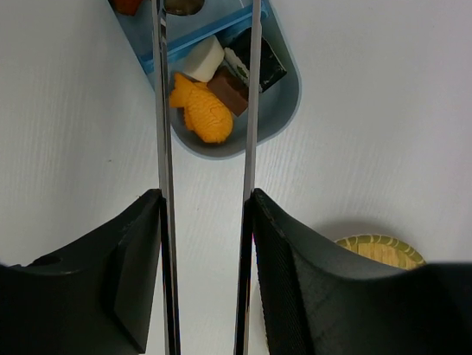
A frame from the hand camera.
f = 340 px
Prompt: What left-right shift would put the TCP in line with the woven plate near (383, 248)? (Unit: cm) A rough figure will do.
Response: The left/right gap between the gripper fingers and the woven plate near (383, 248) measures 17 centimetres right.

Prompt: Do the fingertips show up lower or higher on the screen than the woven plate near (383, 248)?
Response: The fingertips are higher in the frame.

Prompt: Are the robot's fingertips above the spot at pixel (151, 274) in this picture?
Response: Yes.

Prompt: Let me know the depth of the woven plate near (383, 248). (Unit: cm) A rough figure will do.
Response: The distance from the camera to the woven plate near (383, 248) is 32 centimetres.

